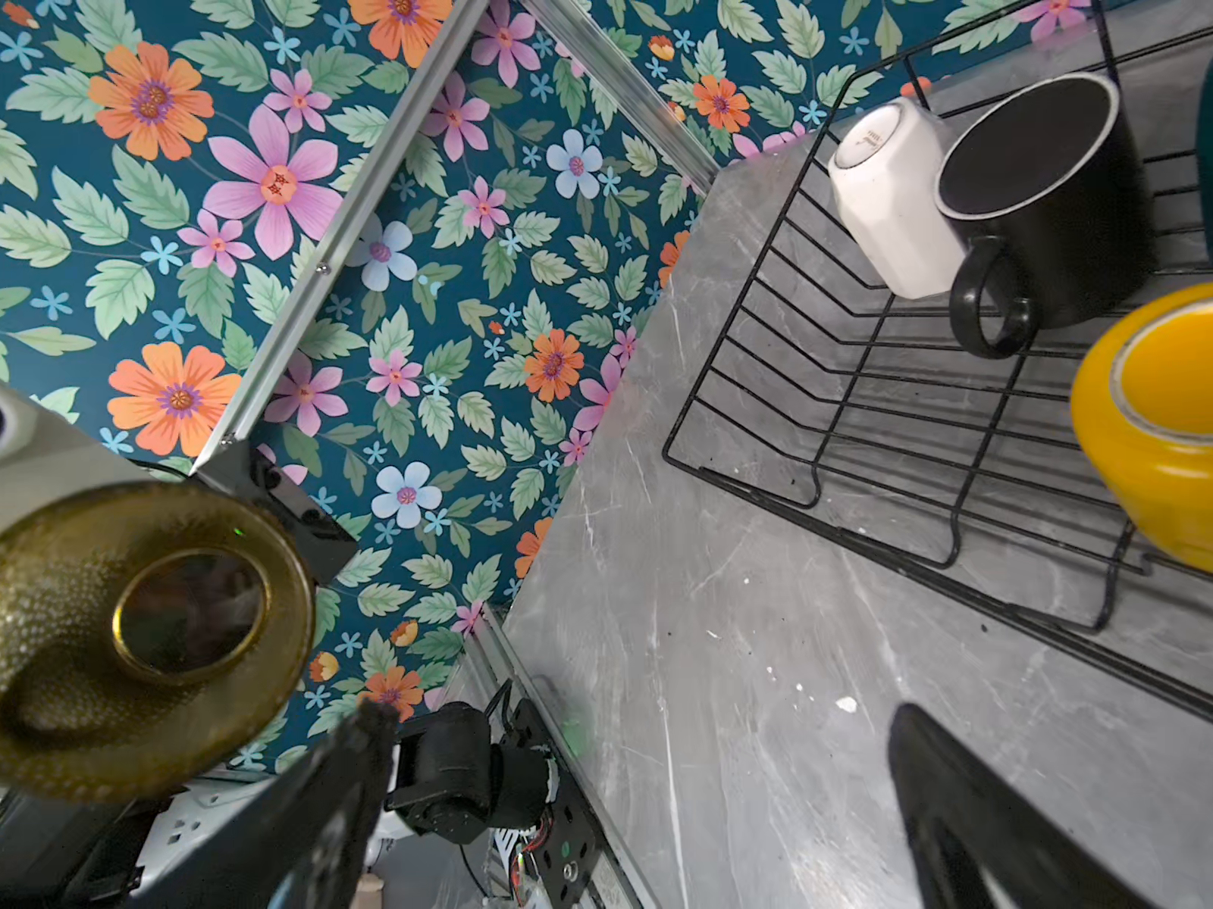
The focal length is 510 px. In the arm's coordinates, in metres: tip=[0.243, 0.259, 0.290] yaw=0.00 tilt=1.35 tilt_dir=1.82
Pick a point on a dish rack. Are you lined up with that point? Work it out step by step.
Dish rack: at (904, 446)
Spot straight below the gripper: (1086, 862)
Gap right in the image ≈ 0.012 m (as if seen from straight overhead; perspective puts the point's pixel left of the landing spot)
Gap up in the image ≈ 0.226 m
Image right, in the arm's axes = (cos(yaw), sin(yaw)) = (cos(0.00), sin(0.00)) = (1.000, 0.000)
Image up, in the arm's axes = (-sin(yaw), cos(yaw)) = (0.000, 1.000)
Move = gap right * image right + gap up * image up = 0.012 * (1.000, 0.000) + 0.226 * (0.000, 1.000) = (0.012, 0.226) m
Goal = tip + move = (0.243, 0.259) + (0.012, 0.226) = (0.255, 0.485) m
Length of the move = sqrt(0.012^2 + 0.226^2) = 0.226 m
Lined up (within 0.02 m)? 0.226 >= 0.02, so no
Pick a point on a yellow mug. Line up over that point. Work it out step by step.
Yellow mug: at (1198, 402)
Spot straight below the gripper: (1086, 862)
Gap right in the image ≈ 0.120 m
Gap up in the image ≈ 0.094 m
Image right, in the arm's axes = (cos(yaw), sin(yaw)) = (cos(0.00), sin(0.00)) = (1.000, 0.000)
Image up, in the arm's axes = (-sin(yaw), cos(yaw)) = (0.000, 1.000)
Move = gap right * image right + gap up * image up = 0.120 * (1.000, 0.000) + 0.094 * (0.000, 1.000) = (0.120, 0.094) m
Goal = tip + move = (0.243, 0.259) + (0.120, 0.094) = (0.363, 0.353) m
Length of the move = sqrt(0.120^2 + 0.094^2) = 0.152 m
Lined up before moving (within 0.02 m)? 0.152 >= 0.02, so no
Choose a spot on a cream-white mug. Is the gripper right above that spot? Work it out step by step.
Cream-white mug: at (894, 146)
Spot straight below the gripper: (1086, 862)
Gap right in the image ≈ 0.109 m (as if seen from straight overhead; perspective puts the point's pixel left of the landing spot)
Gap up in the image ≈ 0.308 m
Image right, in the arm's axes = (cos(yaw), sin(yaw)) = (cos(0.00), sin(0.00)) = (1.000, 0.000)
Image up, in the arm's axes = (-sin(yaw), cos(yaw)) = (0.000, 1.000)
Move = gap right * image right + gap up * image up = 0.109 * (1.000, 0.000) + 0.308 * (0.000, 1.000) = (0.109, 0.308) m
Goal = tip + move = (0.243, 0.259) + (0.109, 0.308) = (0.352, 0.567) m
Length of the move = sqrt(0.109^2 + 0.308^2) = 0.327 m
Lined up (within 0.02 m)? 0.327 >= 0.02, so no
